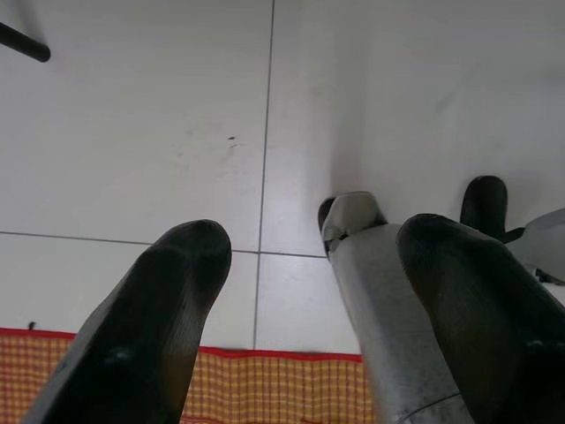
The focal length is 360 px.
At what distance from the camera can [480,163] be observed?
2.020 feet

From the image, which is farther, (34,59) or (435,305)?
(34,59)

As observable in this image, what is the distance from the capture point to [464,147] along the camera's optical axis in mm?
614

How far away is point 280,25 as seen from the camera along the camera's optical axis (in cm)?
61.1

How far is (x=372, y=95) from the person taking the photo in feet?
2.013

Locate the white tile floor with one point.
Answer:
(131,132)

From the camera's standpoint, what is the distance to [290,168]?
63.8 cm

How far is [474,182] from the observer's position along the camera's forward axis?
62.2 centimetres

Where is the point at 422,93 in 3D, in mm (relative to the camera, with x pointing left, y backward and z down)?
(-230, -607, -198)

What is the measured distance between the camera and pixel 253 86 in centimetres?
62.6

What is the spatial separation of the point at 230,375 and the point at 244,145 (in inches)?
17.25

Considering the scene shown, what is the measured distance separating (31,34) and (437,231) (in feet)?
2.708

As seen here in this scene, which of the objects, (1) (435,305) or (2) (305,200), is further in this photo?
(2) (305,200)

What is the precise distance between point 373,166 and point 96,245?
1.762ft

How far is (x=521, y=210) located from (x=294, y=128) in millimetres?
419

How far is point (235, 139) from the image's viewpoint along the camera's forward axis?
63.7 cm

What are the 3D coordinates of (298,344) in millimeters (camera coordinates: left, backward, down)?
(-22, -667, 250)

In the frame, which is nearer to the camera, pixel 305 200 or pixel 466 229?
pixel 466 229
